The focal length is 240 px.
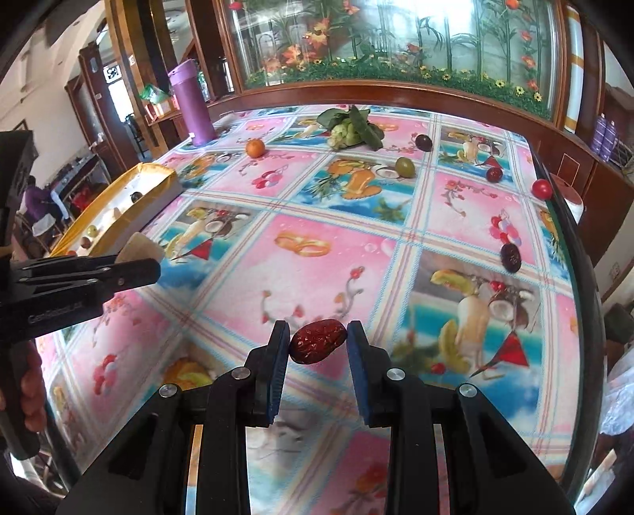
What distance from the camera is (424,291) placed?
0.546 feet

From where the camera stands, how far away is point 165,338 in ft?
0.55

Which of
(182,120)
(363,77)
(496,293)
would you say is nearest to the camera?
(496,293)

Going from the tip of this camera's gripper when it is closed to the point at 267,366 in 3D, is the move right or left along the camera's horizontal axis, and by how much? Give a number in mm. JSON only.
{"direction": "left", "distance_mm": 19}

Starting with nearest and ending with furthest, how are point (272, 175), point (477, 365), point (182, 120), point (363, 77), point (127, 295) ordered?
point (477, 365) < point (127, 295) < point (272, 175) < point (363, 77) < point (182, 120)

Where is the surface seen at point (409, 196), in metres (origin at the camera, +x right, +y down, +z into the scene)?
(0.101, -0.073, 0.241)

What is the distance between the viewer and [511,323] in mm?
133

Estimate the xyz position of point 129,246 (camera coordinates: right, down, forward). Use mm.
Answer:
(-137, -13, 142)

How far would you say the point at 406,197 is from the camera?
0.24m

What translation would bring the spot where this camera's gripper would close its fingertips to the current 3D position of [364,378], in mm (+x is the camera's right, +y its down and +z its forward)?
(16, 3, -52)

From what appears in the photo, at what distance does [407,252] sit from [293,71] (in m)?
1.34

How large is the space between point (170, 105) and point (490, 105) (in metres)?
2.15

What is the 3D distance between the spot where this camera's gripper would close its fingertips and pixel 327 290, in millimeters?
54

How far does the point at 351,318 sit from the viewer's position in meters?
0.16

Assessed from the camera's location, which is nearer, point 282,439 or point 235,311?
point 282,439

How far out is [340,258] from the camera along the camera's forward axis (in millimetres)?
198

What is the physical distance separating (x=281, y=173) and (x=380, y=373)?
284 mm

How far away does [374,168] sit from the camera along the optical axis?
11.27 inches

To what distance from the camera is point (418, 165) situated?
282 millimetres

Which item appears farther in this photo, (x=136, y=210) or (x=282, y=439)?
(x=136, y=210)

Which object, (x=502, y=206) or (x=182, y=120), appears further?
(x=182, y=120)

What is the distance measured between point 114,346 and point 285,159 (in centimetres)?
32.5

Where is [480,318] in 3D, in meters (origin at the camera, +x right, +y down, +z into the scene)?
(0.119, 0.039, 0.143)

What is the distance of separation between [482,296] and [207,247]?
0.25 meters

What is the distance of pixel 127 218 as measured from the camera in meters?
0.25

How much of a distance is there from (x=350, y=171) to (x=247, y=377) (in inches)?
10.71

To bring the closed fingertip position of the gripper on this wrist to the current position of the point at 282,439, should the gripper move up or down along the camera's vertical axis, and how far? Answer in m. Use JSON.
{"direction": "down", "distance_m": 0.066}
